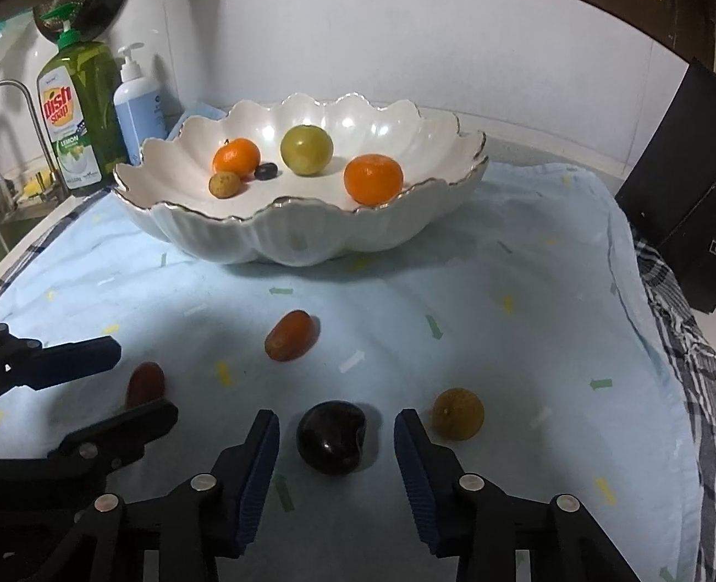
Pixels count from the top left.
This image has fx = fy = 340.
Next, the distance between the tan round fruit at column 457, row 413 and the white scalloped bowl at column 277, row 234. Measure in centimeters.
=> 10.9cm
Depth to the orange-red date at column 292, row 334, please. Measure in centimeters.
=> 16.1cm
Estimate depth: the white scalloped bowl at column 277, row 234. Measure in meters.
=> 0.150m
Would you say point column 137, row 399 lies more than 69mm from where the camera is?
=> yes
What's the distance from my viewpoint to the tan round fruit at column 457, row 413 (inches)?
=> 4.9in
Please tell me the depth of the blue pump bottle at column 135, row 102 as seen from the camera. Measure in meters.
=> 0.303m
